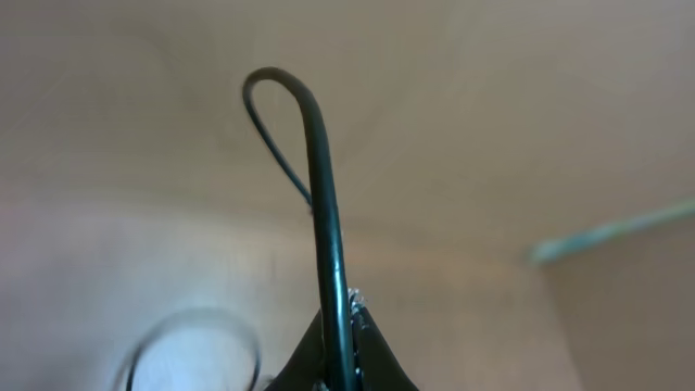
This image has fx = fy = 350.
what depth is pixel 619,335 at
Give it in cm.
77.1 centimetres.
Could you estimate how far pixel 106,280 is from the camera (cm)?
That's 40.6 centimetres.
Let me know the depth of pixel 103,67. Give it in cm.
It's roughly 26.5 centimetres from the lens.
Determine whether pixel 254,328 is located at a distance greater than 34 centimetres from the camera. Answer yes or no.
Yes
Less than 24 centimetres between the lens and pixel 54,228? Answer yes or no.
No
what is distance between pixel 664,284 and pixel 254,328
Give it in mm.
Looks like 826 millimetres.
